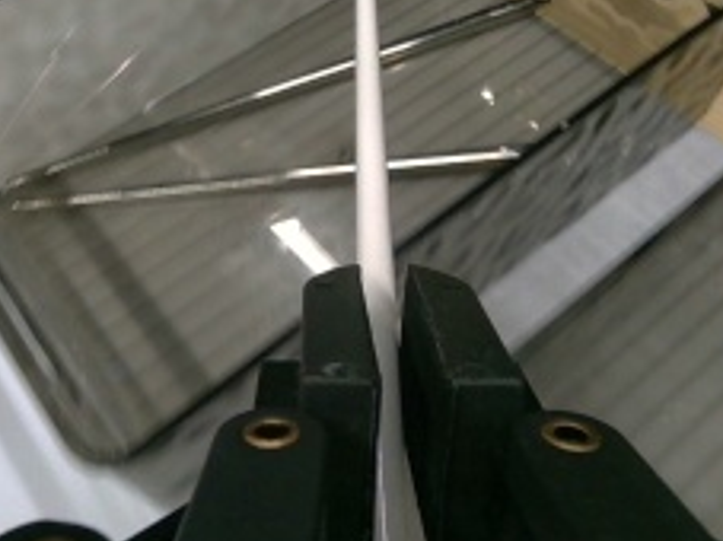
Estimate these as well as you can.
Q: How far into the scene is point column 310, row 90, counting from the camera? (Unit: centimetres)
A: That's 28.9 cm.
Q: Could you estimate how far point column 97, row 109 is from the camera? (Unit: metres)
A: I'd say 0.267 m.
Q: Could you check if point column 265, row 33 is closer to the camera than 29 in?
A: yep
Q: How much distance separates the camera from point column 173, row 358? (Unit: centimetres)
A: Looks like 23.0 cm.
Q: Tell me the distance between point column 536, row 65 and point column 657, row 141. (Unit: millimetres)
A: About 64 mm apart.
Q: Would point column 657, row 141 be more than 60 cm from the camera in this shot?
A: nope
